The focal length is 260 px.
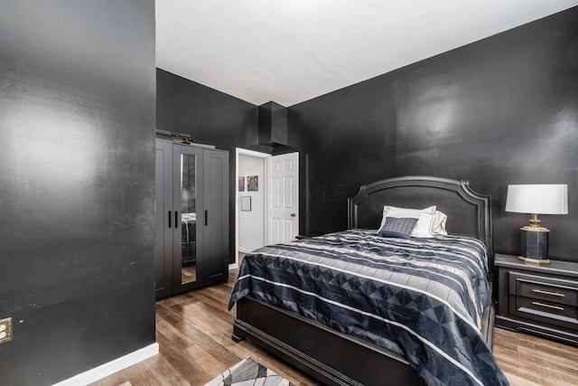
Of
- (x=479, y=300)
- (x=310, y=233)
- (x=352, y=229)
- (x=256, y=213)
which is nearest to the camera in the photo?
(x=479, y=300)

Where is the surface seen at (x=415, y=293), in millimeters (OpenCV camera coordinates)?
(651, 514, 1322)

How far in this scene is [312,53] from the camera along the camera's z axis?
3.24 metres

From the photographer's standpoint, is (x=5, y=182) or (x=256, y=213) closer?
(x=5, y=182)

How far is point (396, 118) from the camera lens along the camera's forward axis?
3613 mm

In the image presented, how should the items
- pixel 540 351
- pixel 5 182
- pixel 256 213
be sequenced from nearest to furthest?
1. pixel 5 182
2. pixel 540 351
3. pixel 256 213

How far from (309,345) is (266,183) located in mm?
3759

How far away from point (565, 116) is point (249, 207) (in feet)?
16.0

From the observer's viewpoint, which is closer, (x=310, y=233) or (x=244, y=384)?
(x=244, y=384)

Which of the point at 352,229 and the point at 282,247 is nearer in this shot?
the point at 282,247

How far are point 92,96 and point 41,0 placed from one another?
1.88ft

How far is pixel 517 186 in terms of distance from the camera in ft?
7.98

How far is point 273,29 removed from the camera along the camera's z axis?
2.76 m

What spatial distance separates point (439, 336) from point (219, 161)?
3.21 metres

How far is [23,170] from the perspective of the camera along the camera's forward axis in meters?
1.50

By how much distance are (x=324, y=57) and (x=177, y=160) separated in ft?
7.49

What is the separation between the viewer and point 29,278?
1.51m

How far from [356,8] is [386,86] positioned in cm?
149

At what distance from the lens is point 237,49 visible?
314 cm

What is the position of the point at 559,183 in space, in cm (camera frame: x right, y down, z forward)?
(265, -9, 252)

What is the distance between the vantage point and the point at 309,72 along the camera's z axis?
3.70 metres

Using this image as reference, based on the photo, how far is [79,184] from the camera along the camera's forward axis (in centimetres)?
169

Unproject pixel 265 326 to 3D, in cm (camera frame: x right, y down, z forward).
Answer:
(-19, 104, 200)
